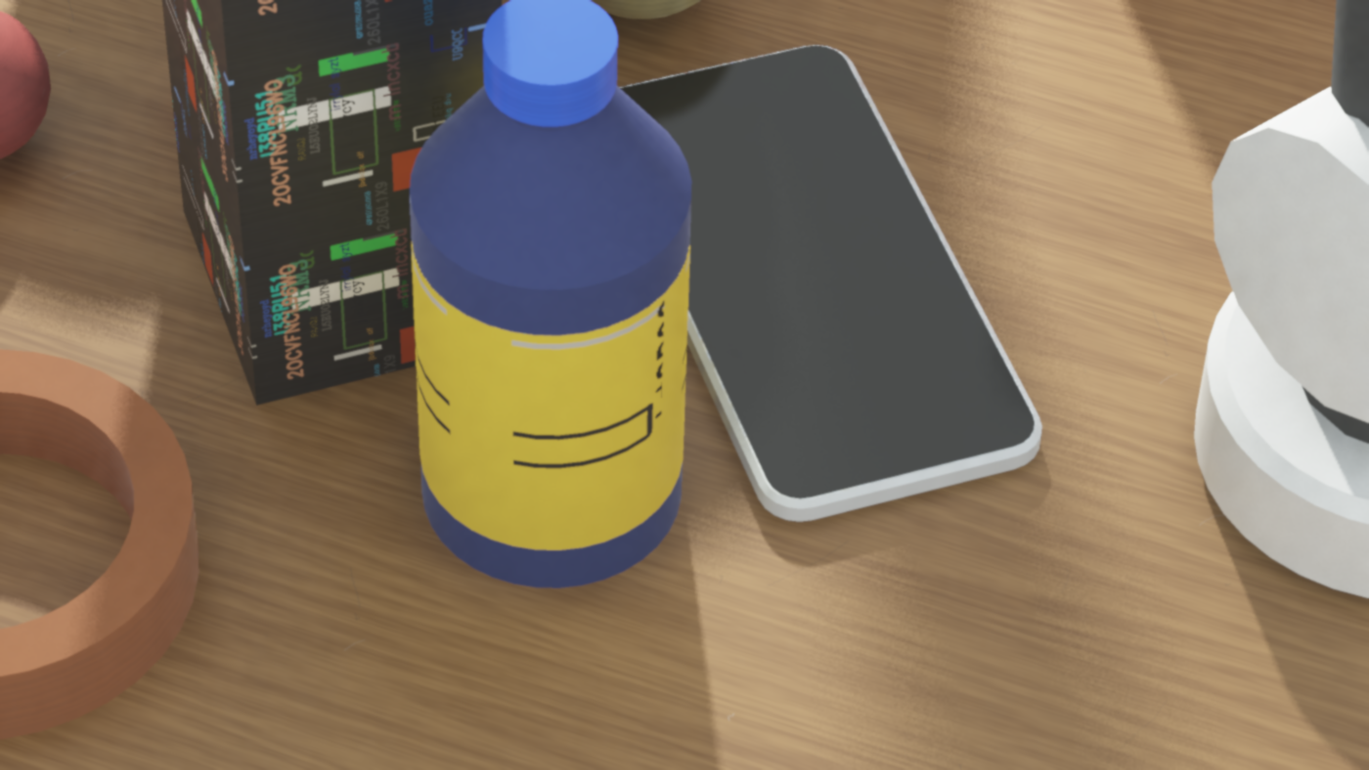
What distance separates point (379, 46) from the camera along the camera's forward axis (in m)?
0.950

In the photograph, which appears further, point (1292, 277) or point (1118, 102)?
point (1118, 102)

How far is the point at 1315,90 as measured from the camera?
3.658 ft

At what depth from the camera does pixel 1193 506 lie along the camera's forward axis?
101.4 centimetres

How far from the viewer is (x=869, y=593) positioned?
0.993 meters

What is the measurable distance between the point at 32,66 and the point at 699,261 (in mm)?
184

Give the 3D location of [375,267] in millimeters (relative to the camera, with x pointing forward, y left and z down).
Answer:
(1006, 77, -29)

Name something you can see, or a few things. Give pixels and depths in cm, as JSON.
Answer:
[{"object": "phone", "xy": [830, 293], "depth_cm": 104.9}]

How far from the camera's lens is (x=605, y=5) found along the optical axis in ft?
3.631

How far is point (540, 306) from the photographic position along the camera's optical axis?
915 mm

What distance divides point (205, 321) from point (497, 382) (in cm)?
13.8

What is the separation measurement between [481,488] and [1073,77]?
0.241m

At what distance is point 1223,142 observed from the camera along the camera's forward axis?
1101mm

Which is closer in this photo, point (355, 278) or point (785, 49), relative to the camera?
point (355, 278)

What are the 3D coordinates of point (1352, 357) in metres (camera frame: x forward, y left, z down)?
(0.943, -0.157, -0.007)

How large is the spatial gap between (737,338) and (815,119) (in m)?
0.083

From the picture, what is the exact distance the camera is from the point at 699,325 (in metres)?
1.040

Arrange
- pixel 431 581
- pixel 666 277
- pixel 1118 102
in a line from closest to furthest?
pixel 666 277, pixel 431 581, pixel 1118 102
